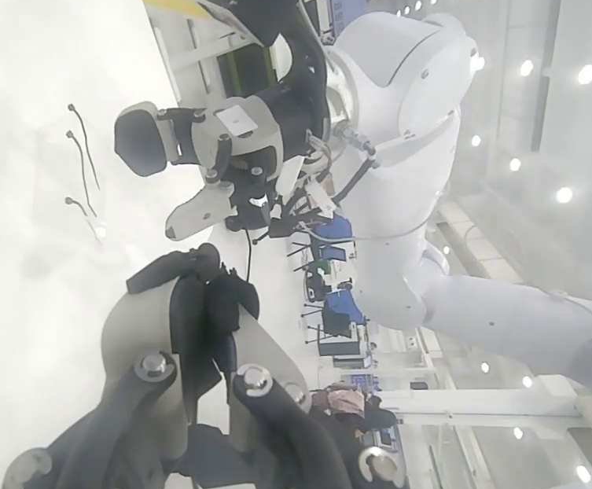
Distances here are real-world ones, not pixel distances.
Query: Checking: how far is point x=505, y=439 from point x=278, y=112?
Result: My estimate is 561.2 centimeters.
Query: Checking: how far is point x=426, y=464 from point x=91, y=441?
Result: My estimate is 548.2 centimeters.
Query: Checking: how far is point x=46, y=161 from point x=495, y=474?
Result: My estimate is 567.1 centimeters.
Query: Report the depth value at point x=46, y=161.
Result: Approximately 28.6 centimeters.
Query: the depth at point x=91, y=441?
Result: Point x=91, y=441 sits about 5.9 centimeters away.
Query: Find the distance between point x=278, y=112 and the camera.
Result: I'd estimate 28.2 centimeters.
